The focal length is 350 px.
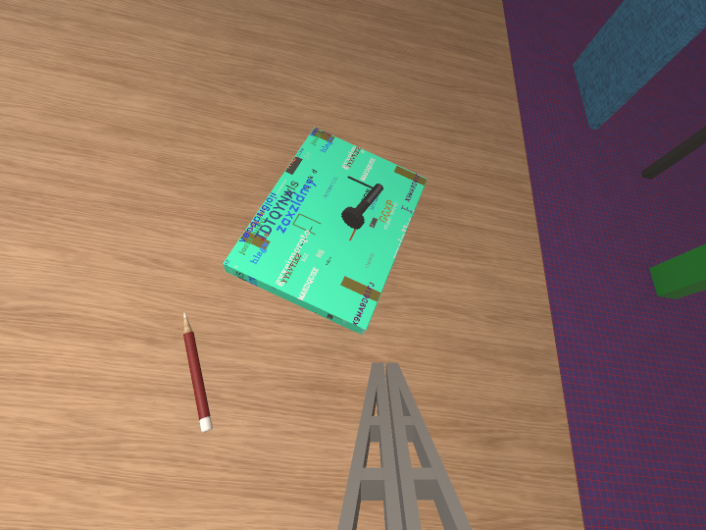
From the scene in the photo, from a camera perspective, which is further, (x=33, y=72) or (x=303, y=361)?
(x=33, y=72)

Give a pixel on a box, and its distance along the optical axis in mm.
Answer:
[317, 238], 350 mm

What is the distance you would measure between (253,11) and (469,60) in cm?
33.0

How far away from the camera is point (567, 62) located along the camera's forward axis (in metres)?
2.18

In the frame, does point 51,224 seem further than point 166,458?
Yes

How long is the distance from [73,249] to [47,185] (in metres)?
0.08

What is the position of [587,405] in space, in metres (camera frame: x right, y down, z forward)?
(0.850, 0.509, 1.279)

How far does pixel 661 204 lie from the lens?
5.900ft

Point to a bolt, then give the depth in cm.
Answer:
[356,214], 34.2 cm

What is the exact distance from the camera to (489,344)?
1.179 ft

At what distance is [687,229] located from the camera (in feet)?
5.77

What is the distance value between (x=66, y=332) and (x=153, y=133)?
8.79 inches

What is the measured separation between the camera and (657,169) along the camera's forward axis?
1795 mm

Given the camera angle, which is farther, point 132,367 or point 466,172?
point 466,172

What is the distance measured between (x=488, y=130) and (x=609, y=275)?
142.7cm

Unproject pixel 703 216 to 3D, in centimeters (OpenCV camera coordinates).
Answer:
(180.4, -25.0, 181.9)

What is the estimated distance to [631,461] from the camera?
1224mm

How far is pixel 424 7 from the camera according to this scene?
1.933ft

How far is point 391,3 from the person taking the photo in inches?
22.72

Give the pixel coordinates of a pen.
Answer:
(197, 378)
